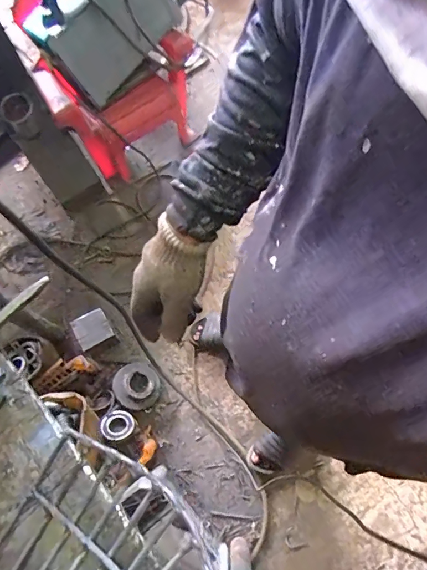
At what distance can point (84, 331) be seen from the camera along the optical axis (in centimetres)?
118.4

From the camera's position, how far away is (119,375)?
1180 millimetres

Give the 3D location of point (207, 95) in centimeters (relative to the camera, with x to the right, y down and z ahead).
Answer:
(-2.2, -76.1, 168.7)

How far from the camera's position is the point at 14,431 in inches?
14.68

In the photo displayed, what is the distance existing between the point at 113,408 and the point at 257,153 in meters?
0.948

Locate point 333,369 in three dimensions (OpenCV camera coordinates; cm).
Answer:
(7.5, 5.3, 25.7)

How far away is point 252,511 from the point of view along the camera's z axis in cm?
112.9

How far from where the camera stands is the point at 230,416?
3.981ft

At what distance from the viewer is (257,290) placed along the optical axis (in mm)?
312

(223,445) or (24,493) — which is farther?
(223,445)

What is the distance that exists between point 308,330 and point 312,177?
0.312 feet

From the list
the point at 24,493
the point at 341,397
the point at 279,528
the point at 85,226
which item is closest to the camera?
the point at 341,397

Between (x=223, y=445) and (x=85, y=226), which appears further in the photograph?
(x=85, y=226)

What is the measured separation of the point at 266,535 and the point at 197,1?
1759 mm

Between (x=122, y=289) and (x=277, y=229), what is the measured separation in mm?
1065

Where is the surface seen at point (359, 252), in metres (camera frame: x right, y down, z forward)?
(0.082, -0.018, 0.233)

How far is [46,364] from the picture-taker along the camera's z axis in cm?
113.5

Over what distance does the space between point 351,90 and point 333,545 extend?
1259mm

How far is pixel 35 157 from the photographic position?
1.229 m

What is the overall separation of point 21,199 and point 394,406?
1444mm

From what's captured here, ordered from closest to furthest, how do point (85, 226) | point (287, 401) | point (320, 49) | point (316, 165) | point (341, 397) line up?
point (320, 49), point (316, 165), point (341, 397), point (287, 401), point (85, 226)

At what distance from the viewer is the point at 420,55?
6.08 inches

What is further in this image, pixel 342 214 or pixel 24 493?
pixel 24 493
